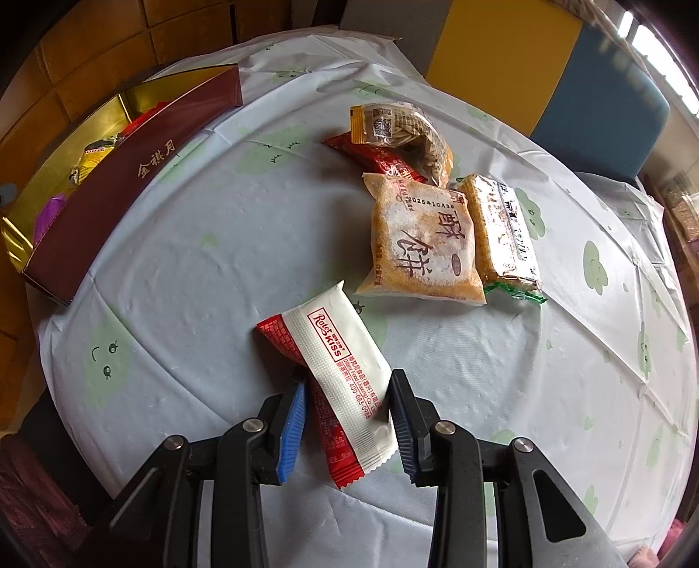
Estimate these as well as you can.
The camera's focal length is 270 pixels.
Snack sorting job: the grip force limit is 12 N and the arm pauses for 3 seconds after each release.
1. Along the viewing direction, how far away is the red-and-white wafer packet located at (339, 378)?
103mm
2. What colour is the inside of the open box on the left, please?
Shiny gold
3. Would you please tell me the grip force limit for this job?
12 N
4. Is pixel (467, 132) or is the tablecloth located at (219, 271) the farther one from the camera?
Pixel (467, 132)
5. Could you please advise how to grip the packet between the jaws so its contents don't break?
Gently, with light pressure
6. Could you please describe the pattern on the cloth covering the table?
It has pale green blob shapes, some with little smiling faces.
